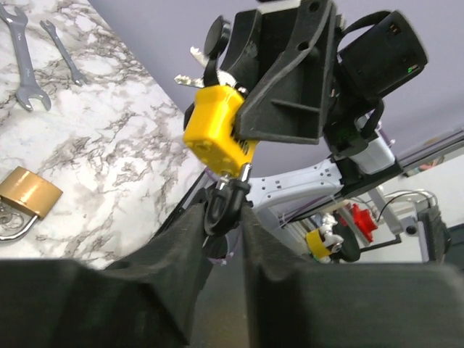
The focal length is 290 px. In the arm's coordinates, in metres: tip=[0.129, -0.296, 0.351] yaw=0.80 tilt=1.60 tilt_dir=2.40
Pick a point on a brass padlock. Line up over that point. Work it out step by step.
Brass padlock: pixel (25, 191)
Going straight down, the gripper lands at: (219, 214)
Error right in the picture ≈ -0.071 m
Error up in the picture ≈ 0.152 m
Picture right, in the arm's axes = (cos(yaw), sin(yaw)) = (cos(0.80), sin(0.80)) = (0.697, 0.717)
Picture up, in the arm's axes = (-sin(yaw), cos(yaw)) = (-0.717, 0.697)
Move = error right * picture right + error up * picture up = -0.071 * (0.697, 0.717) + 0.152 * (-0.717, 0.697) = (-0.158, 0.055) m
Target = tip + move = (0.129, -0.296) + (-0.158, 0.055) = (-0.029, -0.241) m
Length of the move = sqrt((-0.158)^2 + 0.055^2) = 0.167 m
Lined up to begin with (within 0.02 m)? 0.167 >= 0.02, so no
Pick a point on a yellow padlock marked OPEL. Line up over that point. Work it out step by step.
Yellow padlock marked OPEL: pixel (210, 130)
Going straight down, the gripper lands at: (219, 214)
Error right in the picture ≈ -0.027 m
Error up in the picture ≈ 0.028 m
Picture right, in the arm's axes = (cos(yaw), sin(yaw)) = (cos(0.80), sin(0.80)) = (0.697, 0.717)
Picture up, in the arm's axes = (-sin(yaw), cos(yaw)) = (-0.717, 0.697)
Move = error right * picture right + error up * picture up = -0.027 * (0.697, 0.717) + 0.028 * (-0.717, 0.697) = (-0.039, 0.000) m
Target = tip + move = (0.129, -0.296) + (-0.039, 0.000) = (0.090, -0.296) m
Length of the move = sqrt((-0.039)^2 + 0.000^2) = 0.039 m
Lined up to begin with (within 0.02 m)? 0.039 >= 0.02, so no
